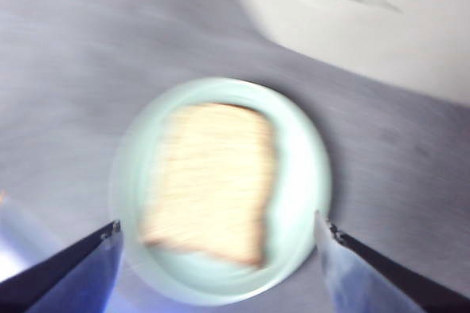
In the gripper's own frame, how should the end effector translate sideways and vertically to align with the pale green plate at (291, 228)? Right 5.9 centimeters, then down 8.9 centimeters.
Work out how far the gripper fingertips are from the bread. 18.7 centimeters.
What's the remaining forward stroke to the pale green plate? 14.2 centimeters.
